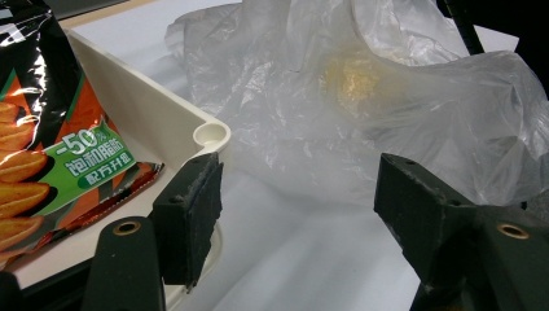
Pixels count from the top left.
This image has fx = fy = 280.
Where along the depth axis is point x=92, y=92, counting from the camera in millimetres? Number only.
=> 178
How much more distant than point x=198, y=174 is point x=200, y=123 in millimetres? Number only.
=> 69
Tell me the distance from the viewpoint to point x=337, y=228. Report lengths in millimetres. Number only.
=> 204
